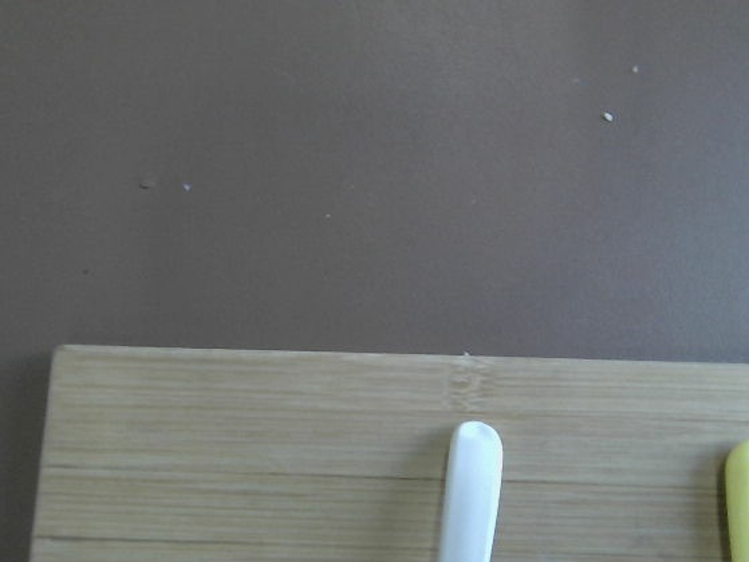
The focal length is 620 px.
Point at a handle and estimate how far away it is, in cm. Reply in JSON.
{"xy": [473, 476], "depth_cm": 19.6}
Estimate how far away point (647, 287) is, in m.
0.236
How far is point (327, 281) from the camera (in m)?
0.235
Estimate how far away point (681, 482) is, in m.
0.209
